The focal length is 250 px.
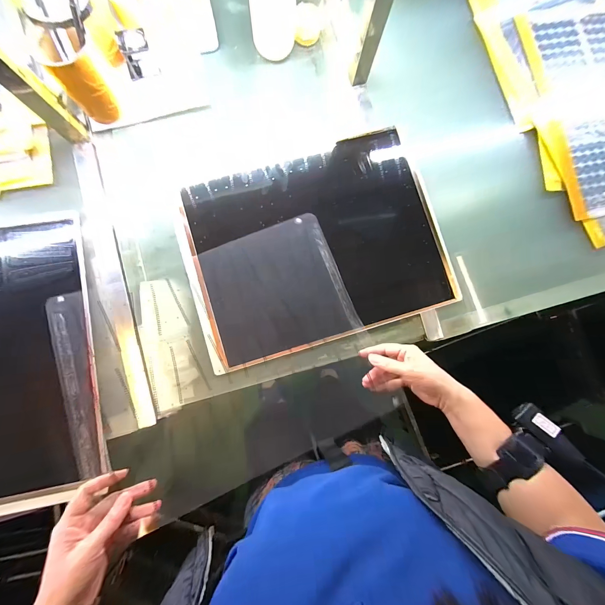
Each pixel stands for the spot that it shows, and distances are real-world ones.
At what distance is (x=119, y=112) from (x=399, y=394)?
25.84 inches

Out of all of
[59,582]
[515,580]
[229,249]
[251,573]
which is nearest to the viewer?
[515,580]

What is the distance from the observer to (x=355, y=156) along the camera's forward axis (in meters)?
0.475

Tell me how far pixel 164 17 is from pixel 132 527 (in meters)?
0.795

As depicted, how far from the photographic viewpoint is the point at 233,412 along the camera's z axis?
1275mm

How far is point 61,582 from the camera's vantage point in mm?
263

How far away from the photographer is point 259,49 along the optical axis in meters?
0.472

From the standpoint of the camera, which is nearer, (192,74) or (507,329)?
(192,74)

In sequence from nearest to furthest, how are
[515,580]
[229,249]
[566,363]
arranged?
[515,580]
[229,249]
[566,363]

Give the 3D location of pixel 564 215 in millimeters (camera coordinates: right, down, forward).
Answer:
(517, -171, 503)

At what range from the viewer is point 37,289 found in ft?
1.401

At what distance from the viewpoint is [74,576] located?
0.271 m

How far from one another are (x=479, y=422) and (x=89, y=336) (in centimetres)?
58.0

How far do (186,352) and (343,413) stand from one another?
987 mm

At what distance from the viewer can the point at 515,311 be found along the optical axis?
49.5 centimetres

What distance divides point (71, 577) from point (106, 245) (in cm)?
42.5

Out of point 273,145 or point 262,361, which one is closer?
point 262,361

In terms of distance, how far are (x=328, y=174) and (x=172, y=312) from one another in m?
0.365

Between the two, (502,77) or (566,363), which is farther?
(566,363)

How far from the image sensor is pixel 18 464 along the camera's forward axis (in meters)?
0.612

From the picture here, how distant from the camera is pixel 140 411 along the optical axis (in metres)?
0.410

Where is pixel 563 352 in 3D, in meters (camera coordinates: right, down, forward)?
(1.253, 0.240, 1.226)

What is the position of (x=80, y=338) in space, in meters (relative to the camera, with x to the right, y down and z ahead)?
(-0.337, 0.055, 0.388)
